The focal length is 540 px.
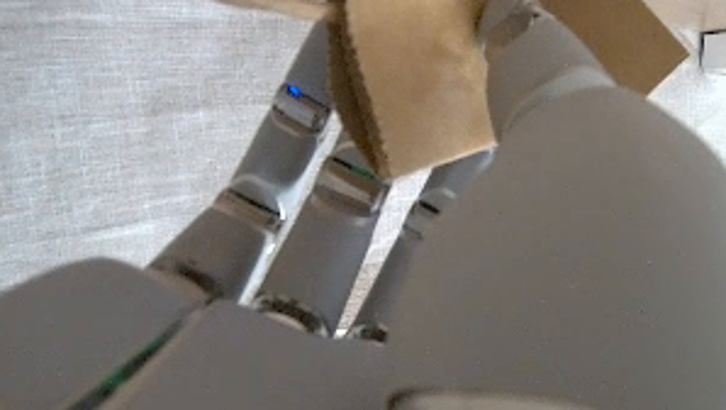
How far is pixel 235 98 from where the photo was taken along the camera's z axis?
0.425 metres

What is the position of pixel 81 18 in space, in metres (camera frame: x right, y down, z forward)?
(-0.176, -0.111, 0.384)

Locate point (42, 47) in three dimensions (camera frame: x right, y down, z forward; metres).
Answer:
(-0.195, -0.091, 0.378)

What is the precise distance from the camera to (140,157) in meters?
0.406

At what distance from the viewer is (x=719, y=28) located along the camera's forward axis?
0.603 metres

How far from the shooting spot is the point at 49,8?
377 millimetres

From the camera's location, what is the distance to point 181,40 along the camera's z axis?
408 mm

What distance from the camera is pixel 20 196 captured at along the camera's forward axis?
0.382 meters

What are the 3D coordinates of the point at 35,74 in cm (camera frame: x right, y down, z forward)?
(-19.9, -7.5, 37.9)

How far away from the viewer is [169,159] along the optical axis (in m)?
0.413

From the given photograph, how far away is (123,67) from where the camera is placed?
396mm

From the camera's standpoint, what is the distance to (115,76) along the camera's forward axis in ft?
1.295
